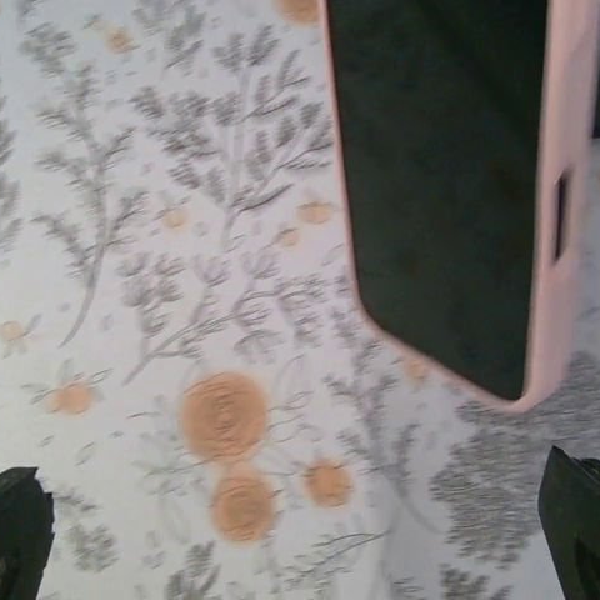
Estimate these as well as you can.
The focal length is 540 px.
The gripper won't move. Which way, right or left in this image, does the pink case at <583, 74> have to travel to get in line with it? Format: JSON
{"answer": "left"}
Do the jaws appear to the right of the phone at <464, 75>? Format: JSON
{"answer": false}
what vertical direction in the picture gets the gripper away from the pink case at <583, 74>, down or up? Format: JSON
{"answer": "down"}
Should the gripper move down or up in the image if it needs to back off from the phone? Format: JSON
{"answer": "down"}
